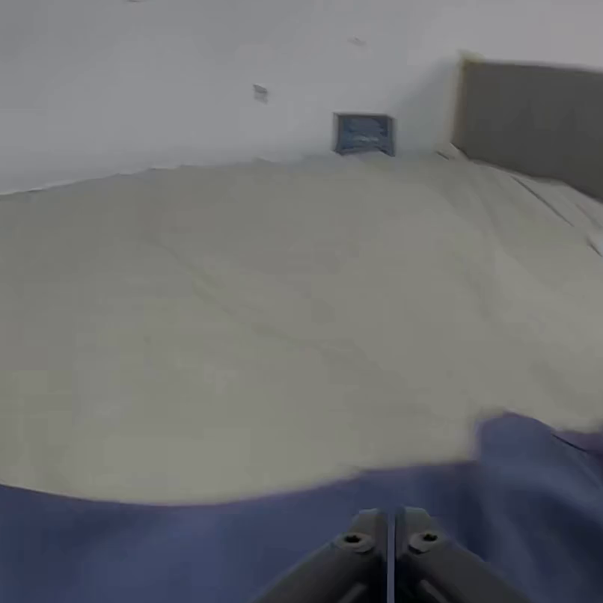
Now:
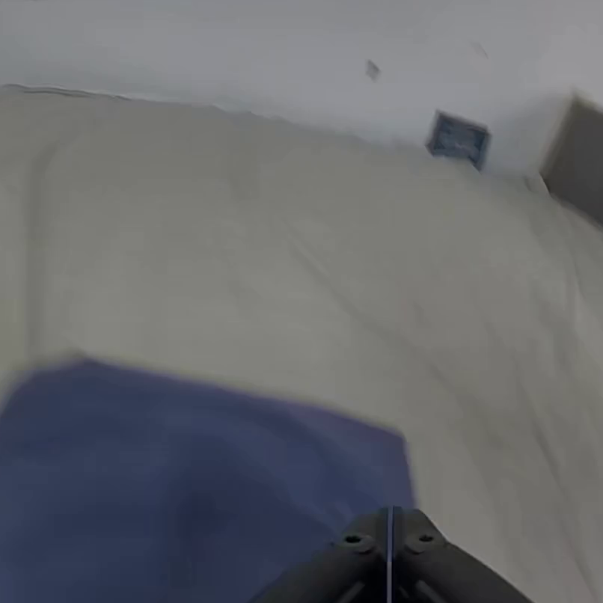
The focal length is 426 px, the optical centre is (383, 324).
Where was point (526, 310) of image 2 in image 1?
[443, 276]
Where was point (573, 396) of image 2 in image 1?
[505, 346]
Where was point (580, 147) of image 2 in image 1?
[480, 102]
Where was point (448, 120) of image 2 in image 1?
[347, 118]
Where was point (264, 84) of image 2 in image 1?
[162, 139]
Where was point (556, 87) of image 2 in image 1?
[445, 54]
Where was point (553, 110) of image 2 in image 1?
[447, 76]
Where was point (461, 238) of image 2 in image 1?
[369, 227]
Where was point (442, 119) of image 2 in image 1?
[341, 119]
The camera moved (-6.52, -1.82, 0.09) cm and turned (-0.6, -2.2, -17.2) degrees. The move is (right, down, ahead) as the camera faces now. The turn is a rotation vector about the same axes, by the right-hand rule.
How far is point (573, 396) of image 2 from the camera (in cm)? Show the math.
Same point in image 1: (505, 346)
Lens distortion: too large to triangulate
Depth ~ 37.9 cm
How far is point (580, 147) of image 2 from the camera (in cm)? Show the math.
Same point in image 1: (480, 102)
Lens distortion: too large to triangulate
Depth ~ 105.1 cm
